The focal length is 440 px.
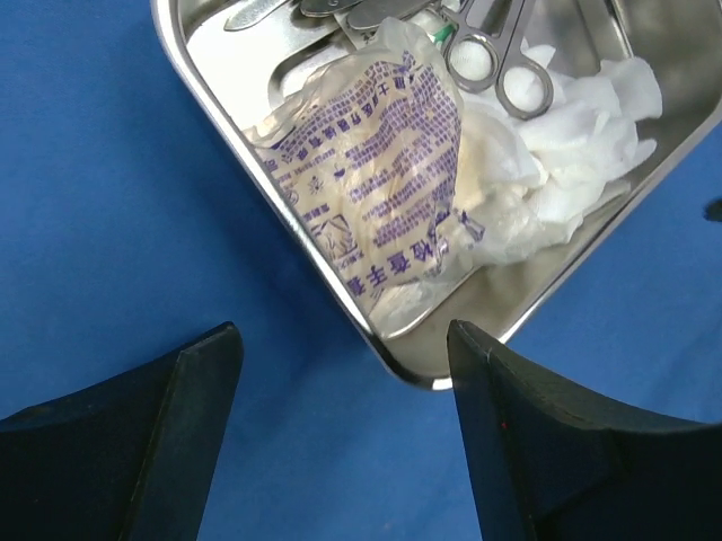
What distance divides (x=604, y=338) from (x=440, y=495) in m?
0.127

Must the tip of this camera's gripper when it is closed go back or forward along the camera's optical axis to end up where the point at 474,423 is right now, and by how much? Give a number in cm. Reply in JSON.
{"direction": "back", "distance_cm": 3.3}

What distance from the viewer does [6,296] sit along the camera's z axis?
132 millimetres

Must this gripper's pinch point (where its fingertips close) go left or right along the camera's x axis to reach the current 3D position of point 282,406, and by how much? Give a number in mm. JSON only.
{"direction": "left", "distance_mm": 25}

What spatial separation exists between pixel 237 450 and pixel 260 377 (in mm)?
28

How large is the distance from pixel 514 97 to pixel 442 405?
0.140 metres

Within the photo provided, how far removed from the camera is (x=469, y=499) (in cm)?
21.3

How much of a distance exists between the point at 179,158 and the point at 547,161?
0.453ft

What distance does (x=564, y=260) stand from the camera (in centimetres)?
17.8

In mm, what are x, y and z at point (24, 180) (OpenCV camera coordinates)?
(-103, -29, 132)

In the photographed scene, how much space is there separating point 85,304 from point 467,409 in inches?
4.86

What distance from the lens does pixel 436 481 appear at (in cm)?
20.4

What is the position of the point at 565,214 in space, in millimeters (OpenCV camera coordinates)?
(81, -25, 179)

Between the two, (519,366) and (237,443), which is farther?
(237,443)

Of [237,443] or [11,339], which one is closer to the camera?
[11,339]

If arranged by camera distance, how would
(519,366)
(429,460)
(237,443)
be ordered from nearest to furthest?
(519,366)
(237,443)
(429,460)

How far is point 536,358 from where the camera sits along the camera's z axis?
0.227 meters

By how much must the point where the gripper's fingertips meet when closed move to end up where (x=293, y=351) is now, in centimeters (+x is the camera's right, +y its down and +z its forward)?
(-2.1, 1.1, 2.3)

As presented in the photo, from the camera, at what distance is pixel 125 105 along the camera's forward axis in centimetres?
14.2

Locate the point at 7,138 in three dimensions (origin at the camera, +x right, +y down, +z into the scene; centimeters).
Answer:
(-10.6, -4.1, 13.0)

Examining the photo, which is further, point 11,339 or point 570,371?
point 570,371

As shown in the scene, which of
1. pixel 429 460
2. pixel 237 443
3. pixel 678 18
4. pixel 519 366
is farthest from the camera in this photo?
pixel 678 18

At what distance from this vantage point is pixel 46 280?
0.136 meters

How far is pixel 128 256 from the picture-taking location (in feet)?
0.477

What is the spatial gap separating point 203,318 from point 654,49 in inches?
10.61

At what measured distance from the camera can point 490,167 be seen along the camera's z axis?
16.4 cm

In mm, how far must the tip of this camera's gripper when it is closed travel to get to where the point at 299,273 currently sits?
35
